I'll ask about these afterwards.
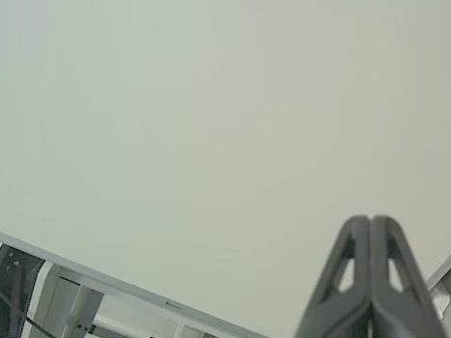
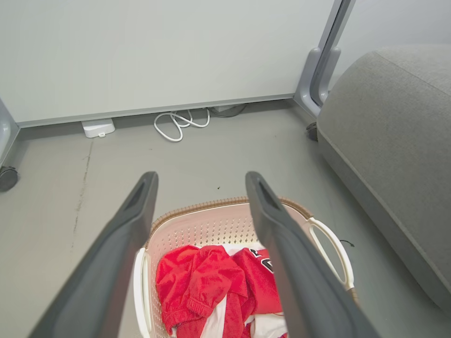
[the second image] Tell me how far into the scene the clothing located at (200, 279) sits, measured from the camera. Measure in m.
0.336 metres.
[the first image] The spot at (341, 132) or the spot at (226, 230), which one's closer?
The spot at (341, 132).
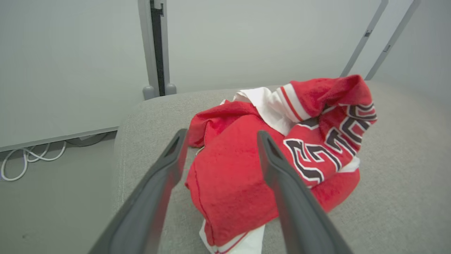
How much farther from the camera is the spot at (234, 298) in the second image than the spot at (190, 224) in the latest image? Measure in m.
0.174 metres.
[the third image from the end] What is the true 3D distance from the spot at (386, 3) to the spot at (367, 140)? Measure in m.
0.212 metres.
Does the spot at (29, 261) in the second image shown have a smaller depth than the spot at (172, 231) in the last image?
No.
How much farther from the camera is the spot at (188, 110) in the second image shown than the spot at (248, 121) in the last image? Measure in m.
0.636 metres.
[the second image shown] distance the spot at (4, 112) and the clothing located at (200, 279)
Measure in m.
0.683 metres.
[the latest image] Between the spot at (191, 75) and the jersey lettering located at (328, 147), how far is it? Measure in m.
0.583 metres.
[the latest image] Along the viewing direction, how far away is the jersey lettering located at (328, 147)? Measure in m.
0.161 metres.
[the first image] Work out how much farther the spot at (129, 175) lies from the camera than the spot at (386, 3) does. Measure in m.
0.245 metres.
